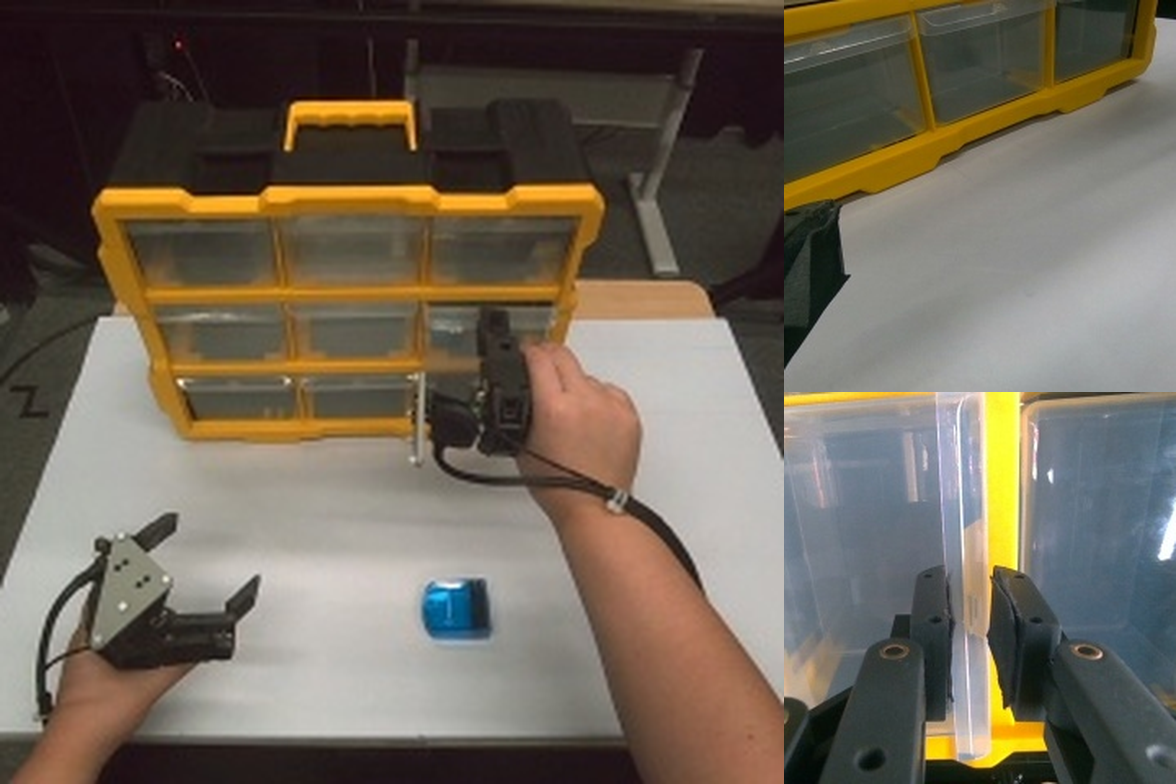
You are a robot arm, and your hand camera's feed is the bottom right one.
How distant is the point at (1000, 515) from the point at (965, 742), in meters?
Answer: approx. 0.071 meters
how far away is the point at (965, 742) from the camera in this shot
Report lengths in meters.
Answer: approx. 0.113 meters
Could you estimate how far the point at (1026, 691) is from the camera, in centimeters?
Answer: approx. 8.2 centimeters
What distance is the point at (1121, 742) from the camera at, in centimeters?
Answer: approx. 5.3 centimeters
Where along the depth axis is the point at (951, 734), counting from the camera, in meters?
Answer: approx. 0.125 meters
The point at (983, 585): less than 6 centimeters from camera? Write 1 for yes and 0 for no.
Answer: 0
